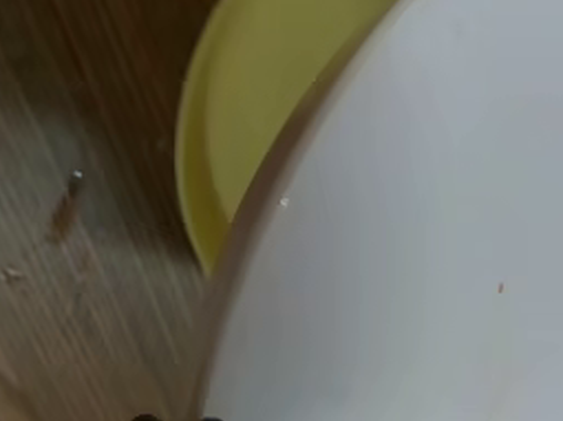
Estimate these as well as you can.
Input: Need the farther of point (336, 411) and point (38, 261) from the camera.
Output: point (38, 261)
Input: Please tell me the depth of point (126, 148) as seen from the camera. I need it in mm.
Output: 246 millimeters
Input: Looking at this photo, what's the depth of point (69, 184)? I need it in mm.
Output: 244 millimeters
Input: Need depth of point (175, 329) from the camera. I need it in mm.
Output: 277 millimeters
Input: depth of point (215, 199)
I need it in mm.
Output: 261 millimeters
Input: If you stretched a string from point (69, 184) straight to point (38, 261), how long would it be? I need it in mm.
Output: 31 millimeters
